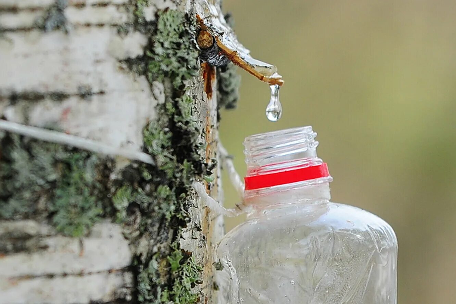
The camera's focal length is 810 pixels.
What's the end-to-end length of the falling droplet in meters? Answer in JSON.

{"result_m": 0.013}

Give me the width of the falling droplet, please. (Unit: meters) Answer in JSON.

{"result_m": 0.005}

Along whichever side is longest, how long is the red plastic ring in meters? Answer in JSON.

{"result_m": 0.030}

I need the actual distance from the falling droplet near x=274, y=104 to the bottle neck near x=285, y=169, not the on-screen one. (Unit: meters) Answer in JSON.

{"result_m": 0.023}

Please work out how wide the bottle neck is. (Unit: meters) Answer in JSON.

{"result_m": 0.029}

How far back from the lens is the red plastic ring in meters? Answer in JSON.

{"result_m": 0.287}

